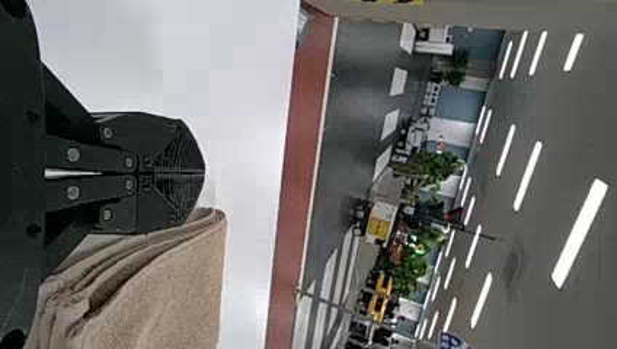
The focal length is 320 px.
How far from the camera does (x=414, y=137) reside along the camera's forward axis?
917.4 cm

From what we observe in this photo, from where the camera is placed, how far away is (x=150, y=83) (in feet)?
0.881

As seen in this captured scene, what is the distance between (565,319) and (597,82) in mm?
2867

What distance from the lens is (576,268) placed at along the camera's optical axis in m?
3.248

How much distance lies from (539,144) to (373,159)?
111.15 inches

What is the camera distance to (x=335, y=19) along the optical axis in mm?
2874

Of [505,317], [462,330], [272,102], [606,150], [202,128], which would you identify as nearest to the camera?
[202,128]

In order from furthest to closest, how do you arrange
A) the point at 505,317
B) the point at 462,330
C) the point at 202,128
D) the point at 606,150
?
the point at 462,330, the point at 505,317, the point at 606,150, the point at 202,128

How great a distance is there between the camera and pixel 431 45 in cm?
806.8

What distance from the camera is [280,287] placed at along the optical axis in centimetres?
320.0

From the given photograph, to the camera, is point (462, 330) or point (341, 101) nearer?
point (341, 101)

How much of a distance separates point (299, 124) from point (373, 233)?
3.599 meters

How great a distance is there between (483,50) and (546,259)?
11784 millimetres

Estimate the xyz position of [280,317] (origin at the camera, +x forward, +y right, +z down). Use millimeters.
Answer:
(3403, -309, 1568)

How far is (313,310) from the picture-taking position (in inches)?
181.84

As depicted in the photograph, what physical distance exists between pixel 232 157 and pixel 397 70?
674.9 centimetres

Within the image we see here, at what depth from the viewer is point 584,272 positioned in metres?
3.112

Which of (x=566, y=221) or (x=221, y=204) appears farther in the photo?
(x=566, y=221)

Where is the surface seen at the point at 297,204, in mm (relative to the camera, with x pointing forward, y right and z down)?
(3100, -109, 305)

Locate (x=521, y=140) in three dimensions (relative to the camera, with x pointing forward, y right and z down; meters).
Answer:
(6.533, 4.453, -0.689)

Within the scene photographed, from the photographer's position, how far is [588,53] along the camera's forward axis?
4.345 metres

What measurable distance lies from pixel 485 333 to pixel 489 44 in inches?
462.61

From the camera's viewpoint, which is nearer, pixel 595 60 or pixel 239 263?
pixel 239 263
